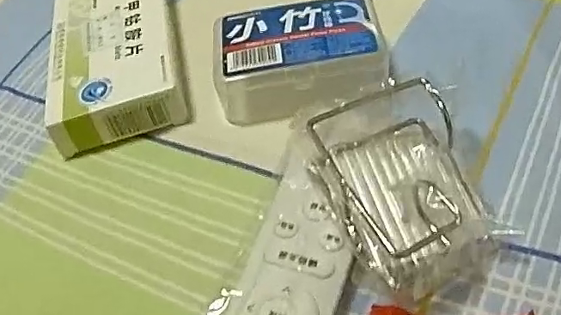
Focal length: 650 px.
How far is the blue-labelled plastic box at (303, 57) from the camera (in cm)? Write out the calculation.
Physical size ≈ 8.3 cm
Opposite edges: (213, 75), (385, 41)
Apparent size = √((385 - 213)² + (75 - 41)²) = 175 px
Depth = focal length × physical size / apparent size = 650 × 8.3 / 175 = 30.8 cm
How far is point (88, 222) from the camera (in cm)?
28.2
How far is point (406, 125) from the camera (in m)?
0.26
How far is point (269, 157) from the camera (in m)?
0.30
